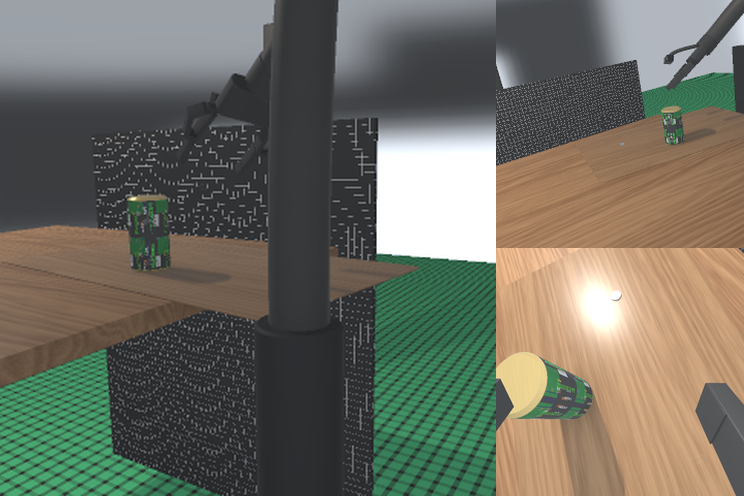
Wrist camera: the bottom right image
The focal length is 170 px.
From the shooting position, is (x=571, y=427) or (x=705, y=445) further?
(x=571, y=427)

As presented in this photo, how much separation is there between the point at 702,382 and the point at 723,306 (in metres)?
0.12

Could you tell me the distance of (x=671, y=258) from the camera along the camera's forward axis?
0.31 metres

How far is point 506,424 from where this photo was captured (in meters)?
0.30

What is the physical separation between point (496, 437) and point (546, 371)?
22.3cm

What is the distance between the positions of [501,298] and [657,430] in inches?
16.73

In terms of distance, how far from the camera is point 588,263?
1.148 ft

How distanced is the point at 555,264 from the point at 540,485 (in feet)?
1.36

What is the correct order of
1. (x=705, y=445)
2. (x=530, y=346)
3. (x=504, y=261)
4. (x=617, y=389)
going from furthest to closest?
(x=504, y=261) → (x=530, y=346) → (x=617, y=389) → (x=705, y=445)

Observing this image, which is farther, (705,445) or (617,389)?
(617,389)

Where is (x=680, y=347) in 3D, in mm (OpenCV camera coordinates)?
(91, -38, 261)

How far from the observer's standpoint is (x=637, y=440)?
239mm

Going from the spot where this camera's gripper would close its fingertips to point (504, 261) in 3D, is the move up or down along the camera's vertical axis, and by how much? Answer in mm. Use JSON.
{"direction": "up", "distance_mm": 280}

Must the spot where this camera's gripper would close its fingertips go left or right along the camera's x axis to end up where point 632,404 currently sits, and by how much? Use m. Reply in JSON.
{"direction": "right", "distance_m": 0.028}

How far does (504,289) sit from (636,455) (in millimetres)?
442

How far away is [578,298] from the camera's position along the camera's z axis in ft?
1.09

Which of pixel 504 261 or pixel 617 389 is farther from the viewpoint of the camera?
pixel 504 261

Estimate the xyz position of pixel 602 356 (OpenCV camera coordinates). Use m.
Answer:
(-0.029, -0.026, 0.287)

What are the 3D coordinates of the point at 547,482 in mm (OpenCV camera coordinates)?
(-106, 162, 253)

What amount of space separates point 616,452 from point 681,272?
0.31 meters

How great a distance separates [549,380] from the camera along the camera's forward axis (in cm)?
16.4

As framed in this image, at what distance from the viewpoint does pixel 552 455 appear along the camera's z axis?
0.858ft

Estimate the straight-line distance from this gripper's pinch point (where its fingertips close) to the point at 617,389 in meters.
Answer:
0.18

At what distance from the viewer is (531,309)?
352mm

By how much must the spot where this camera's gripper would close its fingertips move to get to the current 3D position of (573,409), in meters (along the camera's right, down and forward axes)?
(-0.051, 0.036, 0.132)

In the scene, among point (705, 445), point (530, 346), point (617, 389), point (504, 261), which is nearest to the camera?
point (705, 445)

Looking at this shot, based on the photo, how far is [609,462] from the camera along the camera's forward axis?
9.45 inches
